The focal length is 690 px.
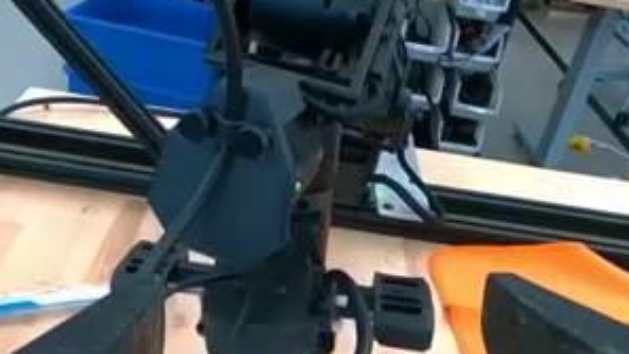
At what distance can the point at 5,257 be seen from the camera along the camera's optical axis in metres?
0.516

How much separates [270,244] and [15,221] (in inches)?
14.38

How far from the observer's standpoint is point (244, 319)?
1.047 feet

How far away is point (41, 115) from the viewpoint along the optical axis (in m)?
0.699

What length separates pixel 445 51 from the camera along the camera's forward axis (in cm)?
222.0

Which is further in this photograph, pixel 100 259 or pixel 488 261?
pixel 488 261

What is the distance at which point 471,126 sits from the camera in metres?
2.360

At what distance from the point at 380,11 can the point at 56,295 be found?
1.034ft

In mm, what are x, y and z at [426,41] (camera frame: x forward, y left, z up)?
(2243, -354, 434)

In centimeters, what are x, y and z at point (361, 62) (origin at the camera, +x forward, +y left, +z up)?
(31.8, -2.1, 5.2)

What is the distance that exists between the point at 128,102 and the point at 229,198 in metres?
0.336

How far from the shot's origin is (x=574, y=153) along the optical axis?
289.9 centimetres

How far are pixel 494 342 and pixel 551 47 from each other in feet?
13.303

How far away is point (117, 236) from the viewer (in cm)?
56.6

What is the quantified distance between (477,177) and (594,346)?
2.260 feet

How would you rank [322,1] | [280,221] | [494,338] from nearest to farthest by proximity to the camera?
[494,338], [280,221], [322,1]

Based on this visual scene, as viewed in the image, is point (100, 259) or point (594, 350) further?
point (100, 259)

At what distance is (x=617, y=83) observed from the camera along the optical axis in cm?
361.2

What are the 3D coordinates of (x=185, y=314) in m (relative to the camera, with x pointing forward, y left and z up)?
(0.503, 0.097, -0.103)

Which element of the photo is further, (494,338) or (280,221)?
(280,221)

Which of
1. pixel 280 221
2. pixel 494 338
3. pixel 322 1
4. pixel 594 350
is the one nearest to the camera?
pixel 594 350

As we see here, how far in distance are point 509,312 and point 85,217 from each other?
53.3 cm

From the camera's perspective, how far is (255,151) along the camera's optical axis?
0.880 feet
